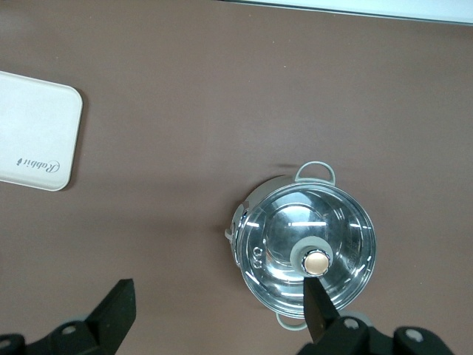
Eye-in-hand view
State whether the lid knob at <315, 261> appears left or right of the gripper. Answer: Right
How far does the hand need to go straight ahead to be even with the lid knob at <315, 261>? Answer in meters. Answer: Roughly 0.260 meters
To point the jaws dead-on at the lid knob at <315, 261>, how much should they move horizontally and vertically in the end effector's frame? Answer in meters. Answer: Right by 0.131 meters and down by 0.097 meters
